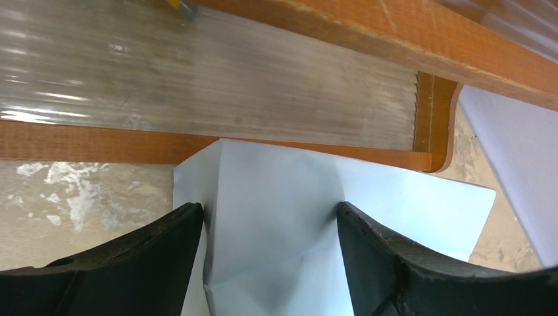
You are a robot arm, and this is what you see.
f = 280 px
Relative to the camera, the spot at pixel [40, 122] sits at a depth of 163 millimetres.
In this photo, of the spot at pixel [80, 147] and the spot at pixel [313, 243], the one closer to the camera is the spot at pixel [313, 243].
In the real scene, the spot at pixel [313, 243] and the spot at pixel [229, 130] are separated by 114 millimetres, point to point.
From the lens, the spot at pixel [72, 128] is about 169 millimetres away.
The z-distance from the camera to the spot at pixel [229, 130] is 219 millimetres.
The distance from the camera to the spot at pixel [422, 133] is 320 millimetres.
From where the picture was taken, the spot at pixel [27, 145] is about 160 millimetres away.
